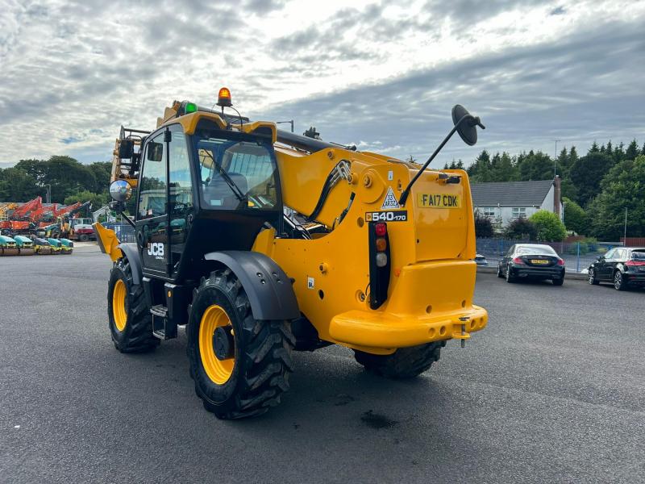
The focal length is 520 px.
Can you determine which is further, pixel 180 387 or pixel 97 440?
pixel 180 387

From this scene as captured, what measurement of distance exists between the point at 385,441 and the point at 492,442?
83 cm

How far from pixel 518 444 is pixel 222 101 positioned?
164 inches

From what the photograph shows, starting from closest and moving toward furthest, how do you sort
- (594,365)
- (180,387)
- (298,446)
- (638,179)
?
(298,446) → (180,387) → (594,365) → (638,179)

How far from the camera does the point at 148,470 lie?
3510mm

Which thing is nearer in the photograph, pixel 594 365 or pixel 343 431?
pixel 343 431

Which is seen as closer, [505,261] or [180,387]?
[180,387]

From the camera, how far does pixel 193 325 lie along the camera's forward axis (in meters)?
4.79

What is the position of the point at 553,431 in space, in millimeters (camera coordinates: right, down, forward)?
(1907, 1561, 4262)

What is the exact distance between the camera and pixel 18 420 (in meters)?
4.36

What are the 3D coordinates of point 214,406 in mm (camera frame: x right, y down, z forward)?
(-930, 1414, 4426)

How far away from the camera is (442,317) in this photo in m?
4.11

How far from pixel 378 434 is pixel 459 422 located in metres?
0.77

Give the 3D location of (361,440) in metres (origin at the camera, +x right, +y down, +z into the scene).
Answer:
(0.31, 1.55, 4.05)

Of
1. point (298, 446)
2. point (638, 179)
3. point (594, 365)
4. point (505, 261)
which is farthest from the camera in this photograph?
point (638, 179)

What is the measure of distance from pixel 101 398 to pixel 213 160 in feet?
8.25

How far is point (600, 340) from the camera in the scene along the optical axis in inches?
310

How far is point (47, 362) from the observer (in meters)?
6.13

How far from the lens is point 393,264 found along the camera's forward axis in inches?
161

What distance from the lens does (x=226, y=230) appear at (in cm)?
508

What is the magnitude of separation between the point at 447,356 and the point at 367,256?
316 cm

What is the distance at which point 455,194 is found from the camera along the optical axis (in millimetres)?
4477

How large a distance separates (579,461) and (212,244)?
3618 mm
